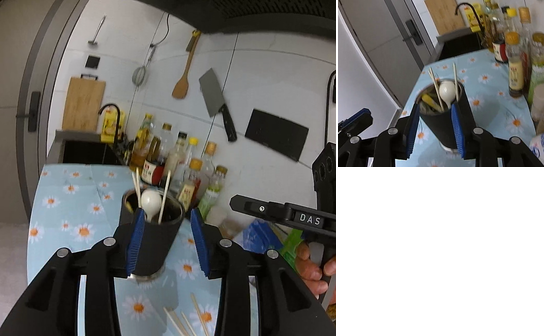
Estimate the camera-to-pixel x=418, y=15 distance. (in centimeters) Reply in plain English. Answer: The distance from the camera to pixel x=418, y=15 is 105.6cm.
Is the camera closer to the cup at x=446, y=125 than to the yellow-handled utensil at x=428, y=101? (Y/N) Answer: Y.
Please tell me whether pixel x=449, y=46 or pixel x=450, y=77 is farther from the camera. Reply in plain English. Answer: Of pixel x=449, y=46 and pixel x=450, y=77, the one with the larger depth is pixel x=449, y=46.
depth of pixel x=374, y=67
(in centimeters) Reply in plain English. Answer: From the lens, pixel x=374, y=67 is about 152.9cm away.
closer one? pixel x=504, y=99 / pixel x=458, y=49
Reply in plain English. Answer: Comparing pixel x=504, y=99 and pixel x=458, y=49, the smaller distance from the camera belongs to pixel x=504, y=99.
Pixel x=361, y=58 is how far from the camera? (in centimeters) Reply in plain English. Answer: From the lens, pixel x=361, y=58 is about 144.5cm away.
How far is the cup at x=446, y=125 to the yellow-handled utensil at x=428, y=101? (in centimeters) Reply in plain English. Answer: The cup at x=446, y=125 and the yellow-handled utensil at x=428, y=101 are 7.6cm apart.
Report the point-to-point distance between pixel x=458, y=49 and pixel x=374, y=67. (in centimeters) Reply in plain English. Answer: The direct distance between pixel x=458, y=49 and pixel x=374, y=67 works out to 113.5cm.
